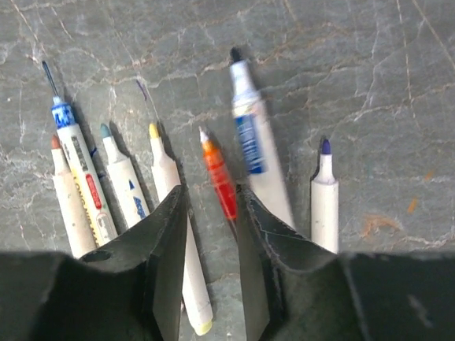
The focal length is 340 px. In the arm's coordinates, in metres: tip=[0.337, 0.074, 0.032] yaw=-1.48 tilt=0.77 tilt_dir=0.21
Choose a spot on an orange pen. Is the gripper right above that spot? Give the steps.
Orange pen: at (218, 172)
Spot straight below the gripper: (217, 180)
Offset right in the image ≈ 0.000 m
Offset up in the image ≈ 0.004 m
Image right, in the arm's axes = (cos(yaw), sin(yaw)) = (cos(-1.48), sin(-1.48)) = (0.091, -0.996)
Image up, in the arm's axes = (-sin(yaw), cos(yaw)) = (0.996, 0.091)
Move = offset right × image right + offset up × image up = 0.000 × (0.091, -0.996) + 0.004 × (0.996, 0.091) = (0.004, 0.000) m
New position = tip + move = (0.337, 0.074) + (0.004, 0.000) = (0.341, 0.074) m
Distance to move = √(0.004² + 0.000²) = 0.004 m
Lined up (within 0.02 m)? 0.004 < 0.02, so yes
